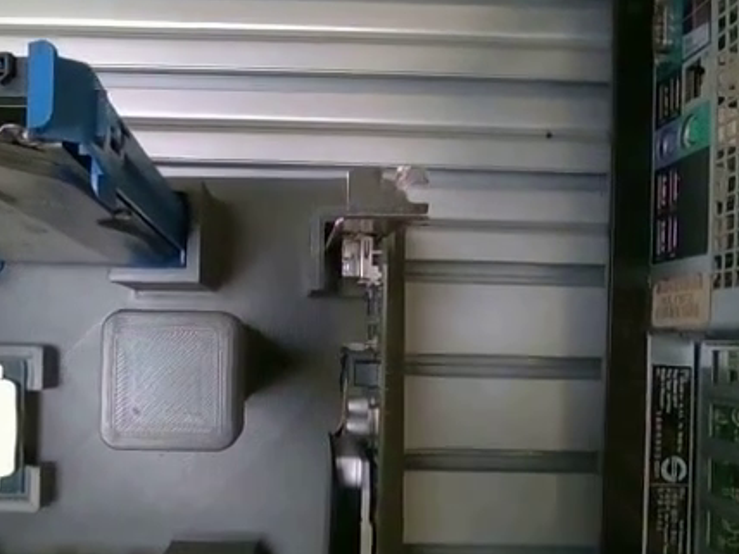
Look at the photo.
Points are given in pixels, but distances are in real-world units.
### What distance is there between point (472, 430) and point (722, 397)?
Point (722, 397) lies at a distance from point (472, 430) of about 3.7 inches.

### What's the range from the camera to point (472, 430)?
The depth of point (472, 430) is 11.2 inches.

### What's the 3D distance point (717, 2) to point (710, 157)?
Point (710, 157) lies at a distance from point (717, 2) of about 2.1 inches.

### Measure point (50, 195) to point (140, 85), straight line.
The distance separating point (50, 195) and point (140, 85) is roughly 5.7 inches.

